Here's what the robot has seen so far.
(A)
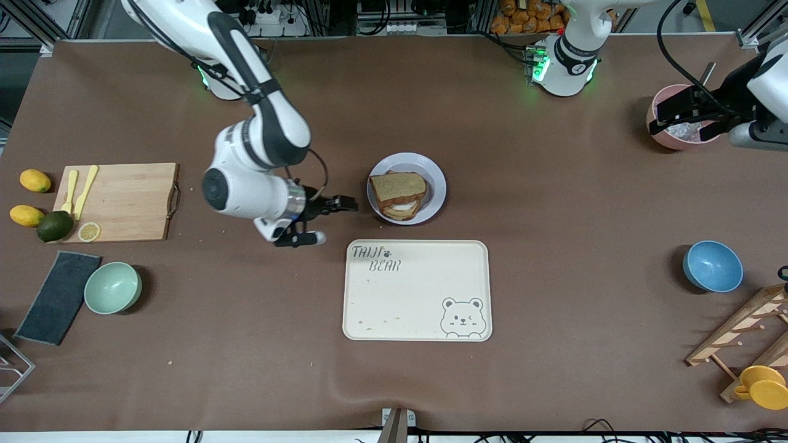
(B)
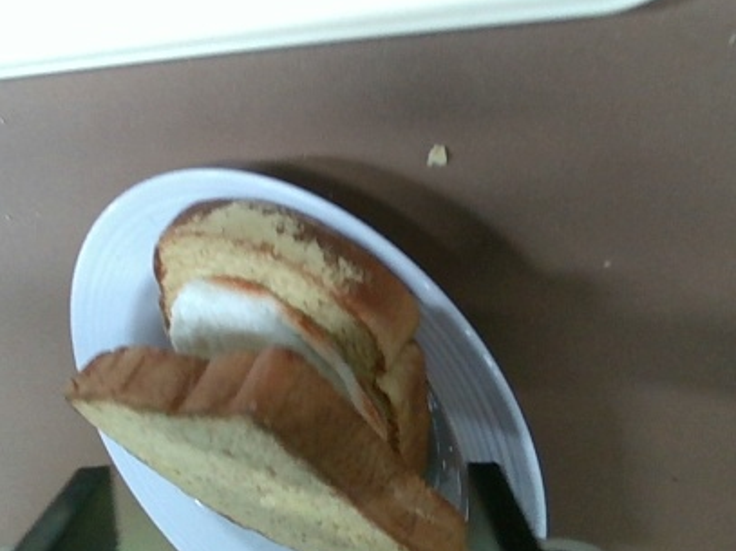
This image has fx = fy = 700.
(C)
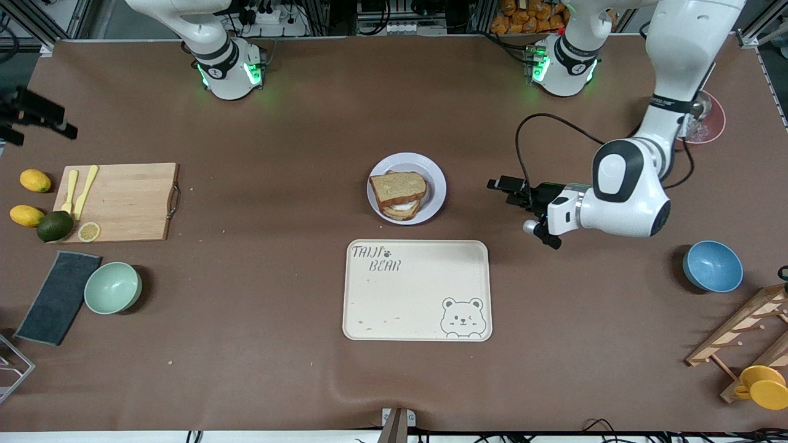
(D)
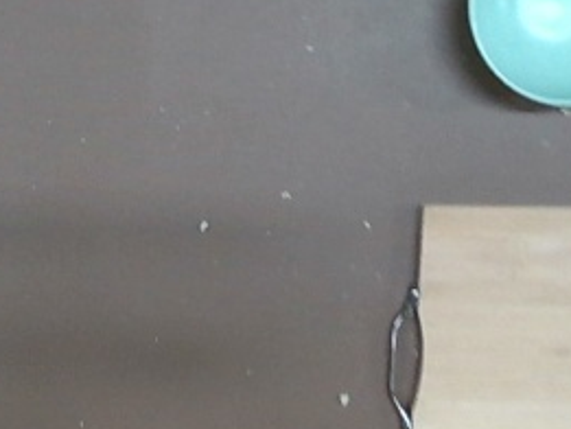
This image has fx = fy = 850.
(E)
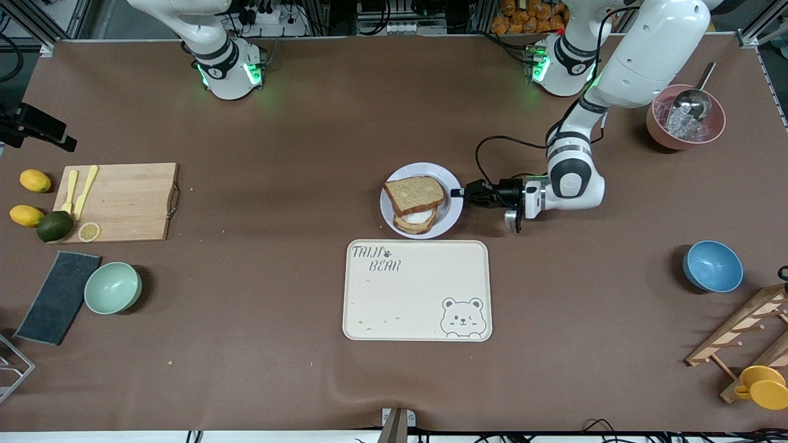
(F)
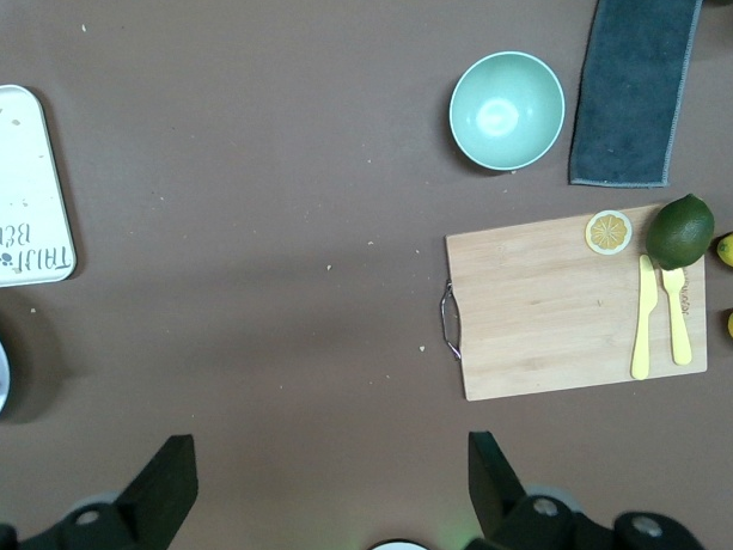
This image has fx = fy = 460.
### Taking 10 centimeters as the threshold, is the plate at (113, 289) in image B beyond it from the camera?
yep

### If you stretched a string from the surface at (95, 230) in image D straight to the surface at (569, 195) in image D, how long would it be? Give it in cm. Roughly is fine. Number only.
35

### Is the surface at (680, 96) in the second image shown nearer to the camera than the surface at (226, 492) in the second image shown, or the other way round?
surface at (680, 96) in the second image shown

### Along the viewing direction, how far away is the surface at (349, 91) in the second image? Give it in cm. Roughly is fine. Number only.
24

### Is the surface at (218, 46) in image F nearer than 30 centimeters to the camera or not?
nope

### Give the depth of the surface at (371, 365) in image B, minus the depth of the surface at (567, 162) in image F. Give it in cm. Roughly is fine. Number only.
-38

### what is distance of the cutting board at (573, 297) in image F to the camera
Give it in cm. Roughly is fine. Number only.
62

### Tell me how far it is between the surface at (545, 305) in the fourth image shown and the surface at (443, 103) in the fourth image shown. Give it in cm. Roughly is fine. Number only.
17

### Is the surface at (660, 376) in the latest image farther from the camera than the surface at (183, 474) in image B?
yep

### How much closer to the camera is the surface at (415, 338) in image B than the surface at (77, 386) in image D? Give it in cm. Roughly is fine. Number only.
44

